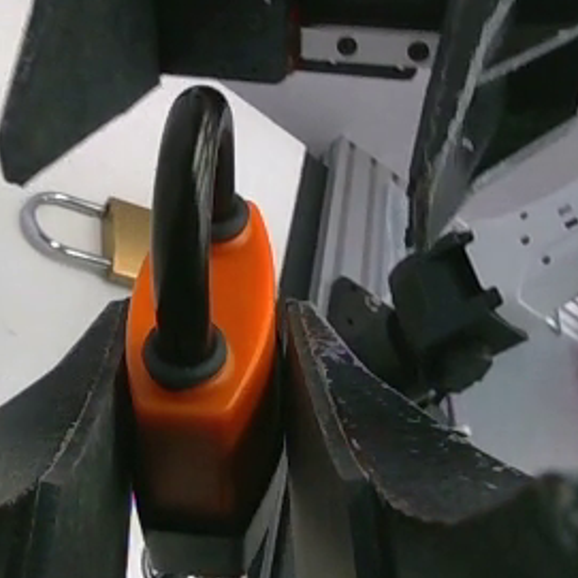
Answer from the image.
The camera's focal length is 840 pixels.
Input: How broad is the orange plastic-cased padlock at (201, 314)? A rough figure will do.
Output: 2 cm
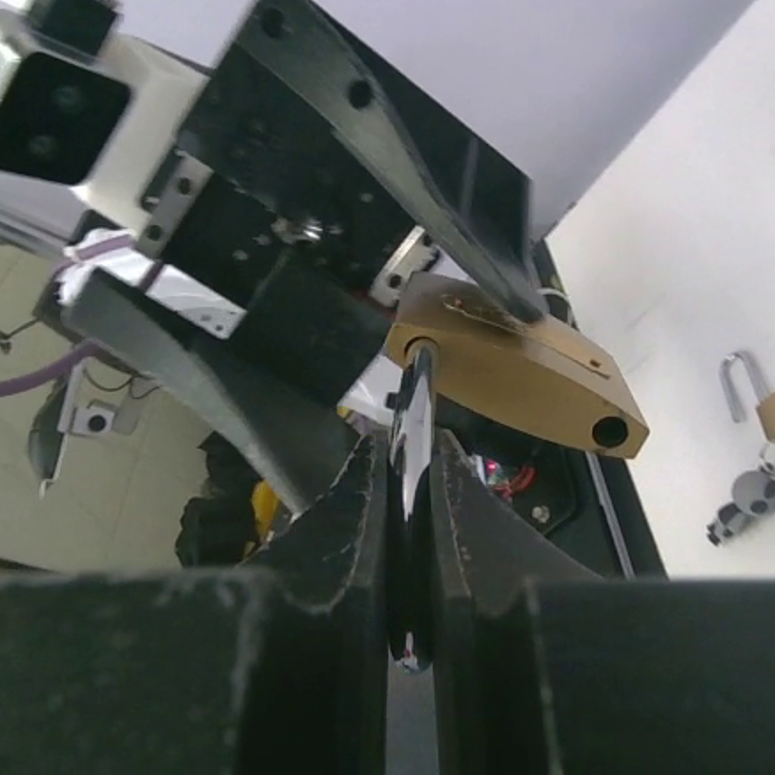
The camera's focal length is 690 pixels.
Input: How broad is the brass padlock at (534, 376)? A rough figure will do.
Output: 3 cm
